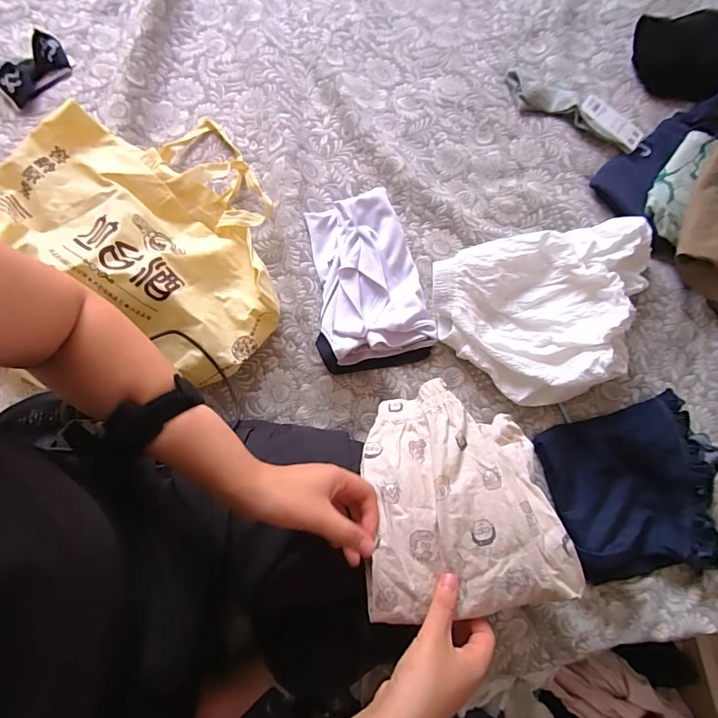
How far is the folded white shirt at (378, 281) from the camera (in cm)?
59.2
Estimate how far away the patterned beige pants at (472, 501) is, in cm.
44.8
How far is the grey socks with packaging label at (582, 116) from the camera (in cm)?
68.2
